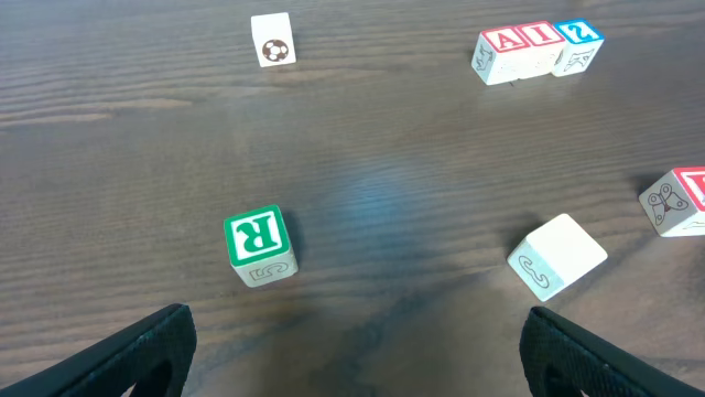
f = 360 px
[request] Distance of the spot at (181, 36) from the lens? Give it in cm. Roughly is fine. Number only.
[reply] 33
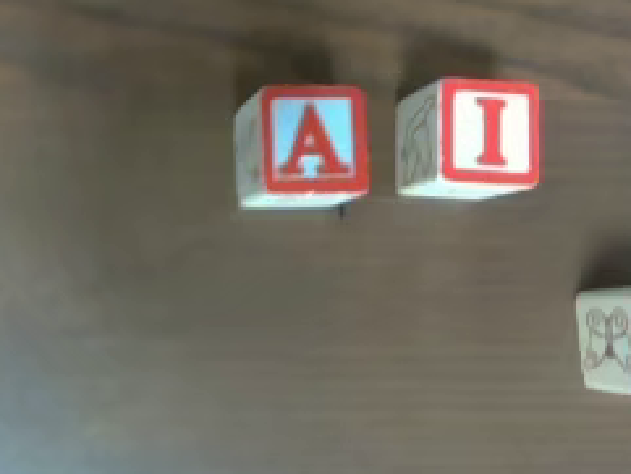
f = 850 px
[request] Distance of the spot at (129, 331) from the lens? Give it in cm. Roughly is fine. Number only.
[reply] 25
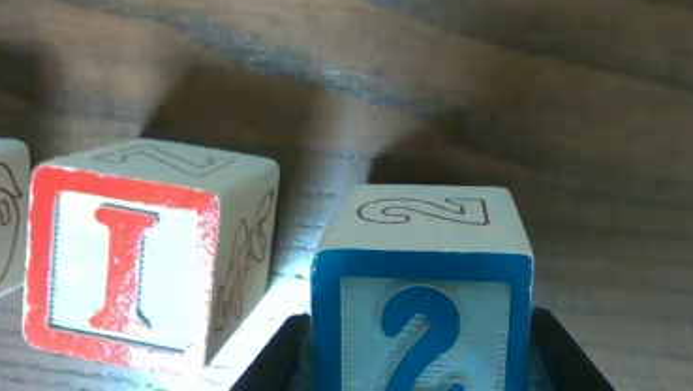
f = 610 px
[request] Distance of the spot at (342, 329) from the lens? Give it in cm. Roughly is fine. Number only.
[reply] 8
